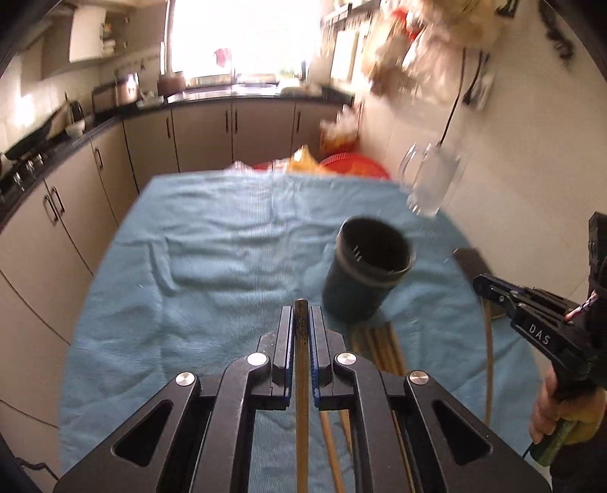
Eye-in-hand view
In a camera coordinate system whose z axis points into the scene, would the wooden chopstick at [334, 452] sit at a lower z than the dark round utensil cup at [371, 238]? yes
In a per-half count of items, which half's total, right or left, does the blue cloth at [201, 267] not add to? right
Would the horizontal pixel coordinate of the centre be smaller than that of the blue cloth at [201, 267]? no
